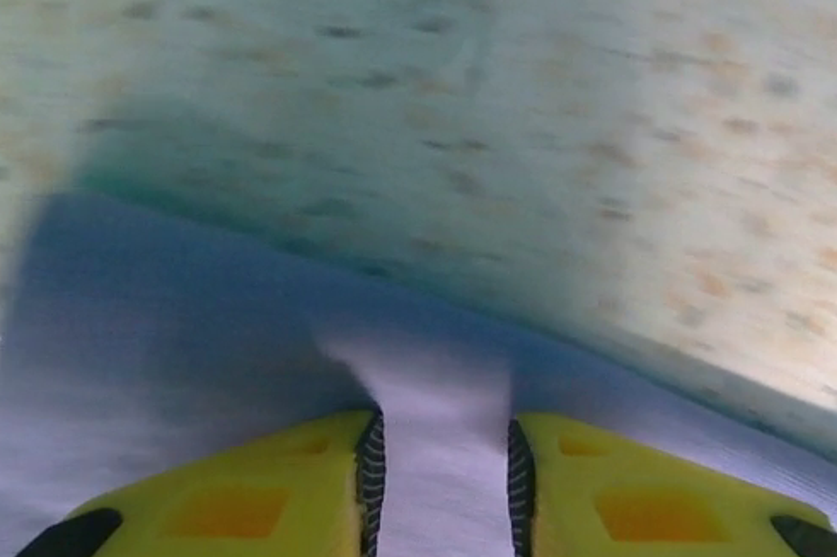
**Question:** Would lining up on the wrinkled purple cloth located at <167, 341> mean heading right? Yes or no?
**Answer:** No

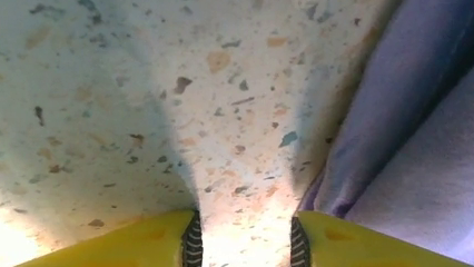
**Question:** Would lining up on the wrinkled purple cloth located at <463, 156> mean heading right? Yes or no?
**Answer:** Yes

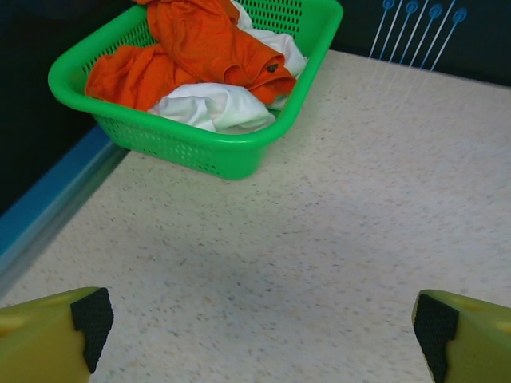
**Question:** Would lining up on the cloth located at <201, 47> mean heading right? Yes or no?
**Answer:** No

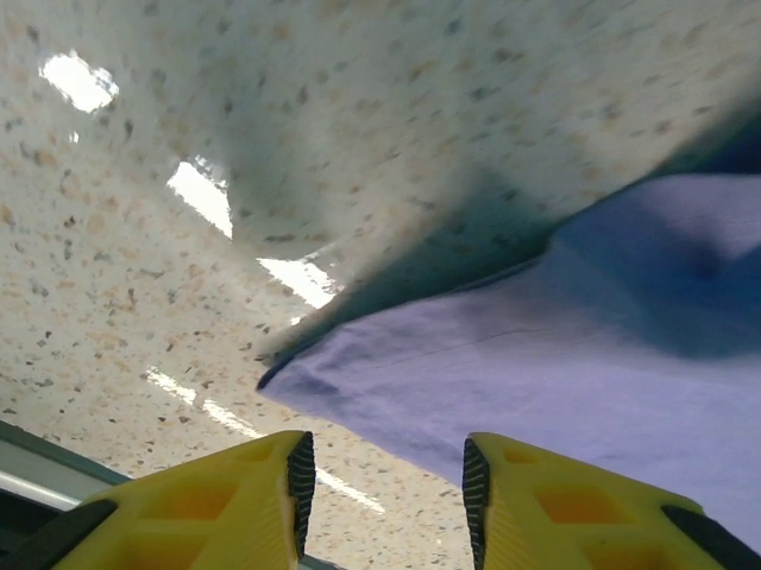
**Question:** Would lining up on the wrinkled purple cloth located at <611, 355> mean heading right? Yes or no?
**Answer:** Yes

